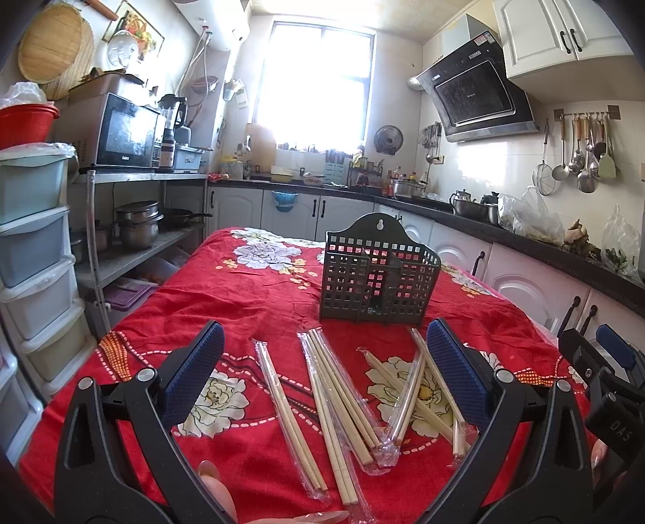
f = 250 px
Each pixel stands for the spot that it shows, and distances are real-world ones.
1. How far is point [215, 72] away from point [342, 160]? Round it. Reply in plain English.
Estimated: 147 centimeters.
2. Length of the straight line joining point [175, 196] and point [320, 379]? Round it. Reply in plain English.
Estimated: 186 centimeters.
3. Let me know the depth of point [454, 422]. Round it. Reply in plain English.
I'd say 18 centimeters.
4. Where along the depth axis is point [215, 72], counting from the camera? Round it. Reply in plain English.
156 centimeters or so.
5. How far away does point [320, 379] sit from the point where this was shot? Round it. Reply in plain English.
I'd say 24 centimeters.
